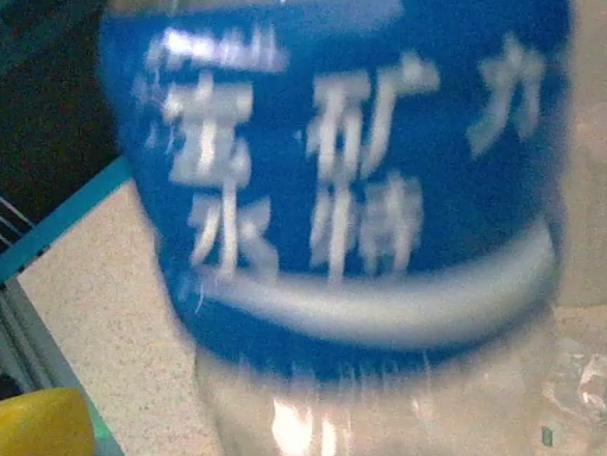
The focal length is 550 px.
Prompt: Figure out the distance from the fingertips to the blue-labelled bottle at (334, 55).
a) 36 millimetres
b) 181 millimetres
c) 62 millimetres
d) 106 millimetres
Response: c

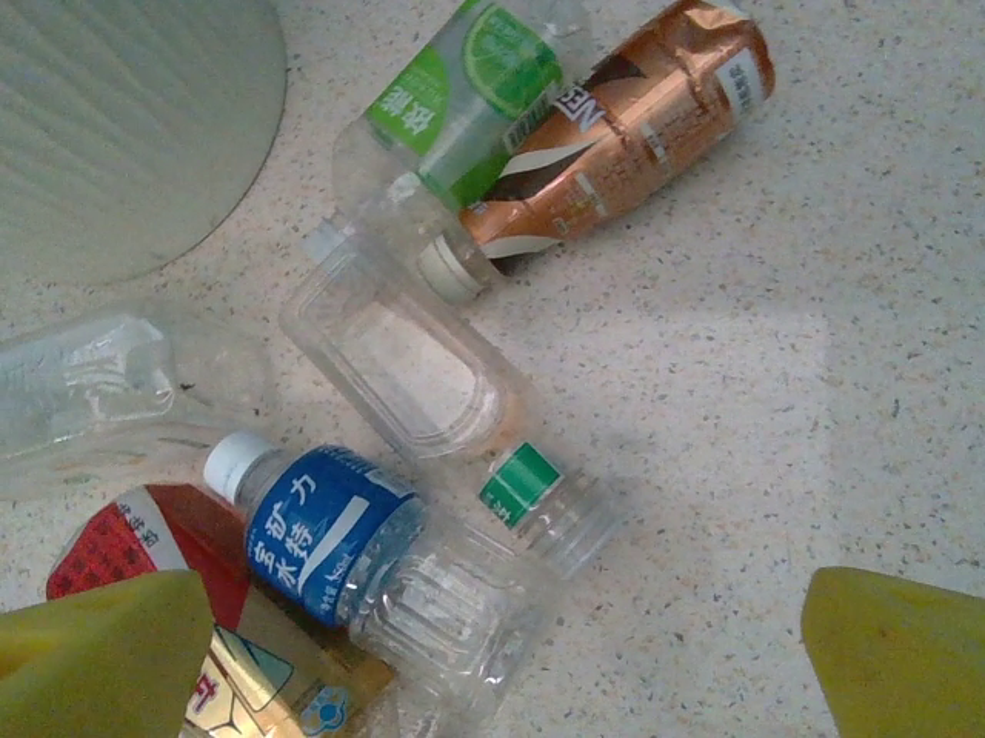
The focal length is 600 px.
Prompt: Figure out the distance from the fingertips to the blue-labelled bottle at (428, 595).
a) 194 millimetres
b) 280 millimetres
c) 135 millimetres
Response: c

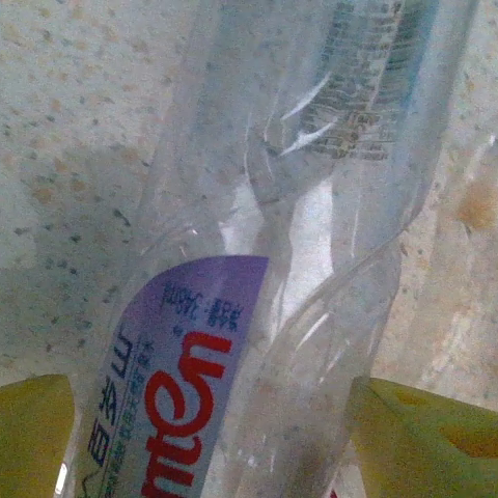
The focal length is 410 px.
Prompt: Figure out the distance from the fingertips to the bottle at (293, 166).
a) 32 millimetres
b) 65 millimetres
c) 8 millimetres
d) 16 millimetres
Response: b

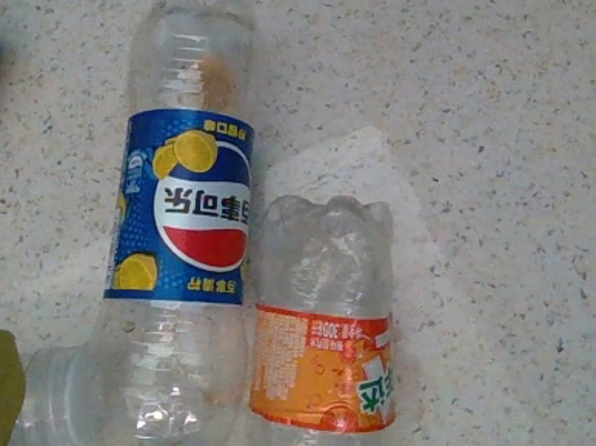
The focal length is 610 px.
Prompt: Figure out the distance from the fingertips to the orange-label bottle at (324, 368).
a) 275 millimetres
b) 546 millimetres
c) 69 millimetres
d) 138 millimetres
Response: d

